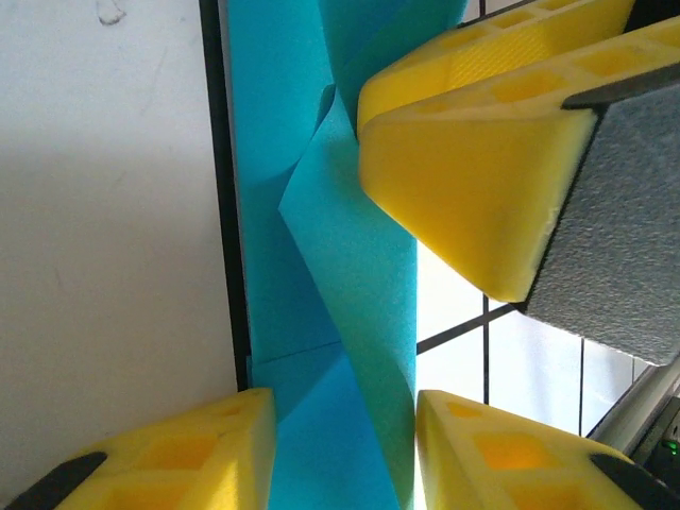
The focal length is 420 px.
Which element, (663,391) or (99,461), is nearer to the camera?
(99,461)

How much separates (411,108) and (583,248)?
1.46 inches

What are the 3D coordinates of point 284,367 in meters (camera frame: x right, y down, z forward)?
(-0.012, 0.025, 0.097)

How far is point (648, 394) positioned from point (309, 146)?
380 millimetres

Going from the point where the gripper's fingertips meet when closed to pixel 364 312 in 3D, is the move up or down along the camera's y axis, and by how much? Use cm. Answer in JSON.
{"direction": "up", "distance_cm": 2.1}

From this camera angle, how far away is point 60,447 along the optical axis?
7.0 centimetres

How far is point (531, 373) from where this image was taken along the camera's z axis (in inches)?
7.46

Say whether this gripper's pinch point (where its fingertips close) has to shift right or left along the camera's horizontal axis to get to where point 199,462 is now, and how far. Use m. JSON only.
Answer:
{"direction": "left", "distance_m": 0.025}

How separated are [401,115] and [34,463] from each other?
3.35 inches

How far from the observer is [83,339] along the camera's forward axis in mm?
71

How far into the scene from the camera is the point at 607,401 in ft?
0.871

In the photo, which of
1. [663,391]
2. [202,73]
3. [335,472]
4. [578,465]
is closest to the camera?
[578,465]

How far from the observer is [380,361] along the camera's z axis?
0.335 feet

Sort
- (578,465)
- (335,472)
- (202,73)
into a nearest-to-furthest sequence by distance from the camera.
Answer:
(578,465)
(202,73)
(335,472)

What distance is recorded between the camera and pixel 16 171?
0.210 feet

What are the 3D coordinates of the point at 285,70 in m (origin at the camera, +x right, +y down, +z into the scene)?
(-0.011, -0.039, 0.088)

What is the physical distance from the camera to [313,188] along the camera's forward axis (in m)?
0.095

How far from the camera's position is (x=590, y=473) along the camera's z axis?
6.0 centimetres

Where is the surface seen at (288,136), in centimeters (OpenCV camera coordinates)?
(-1.1, -2.6, 9.1)

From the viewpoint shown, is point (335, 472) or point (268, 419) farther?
point (335, 472)

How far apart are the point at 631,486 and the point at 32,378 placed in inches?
3.57

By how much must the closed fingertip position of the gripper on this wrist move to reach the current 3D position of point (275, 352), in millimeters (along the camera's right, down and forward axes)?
(-16, -13, 2)

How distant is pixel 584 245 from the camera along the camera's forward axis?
0.064 m

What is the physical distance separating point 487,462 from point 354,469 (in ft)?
0.190

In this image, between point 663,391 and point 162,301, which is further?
point 663,391

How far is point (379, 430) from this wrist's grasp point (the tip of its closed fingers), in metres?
0.015

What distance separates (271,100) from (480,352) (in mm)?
120
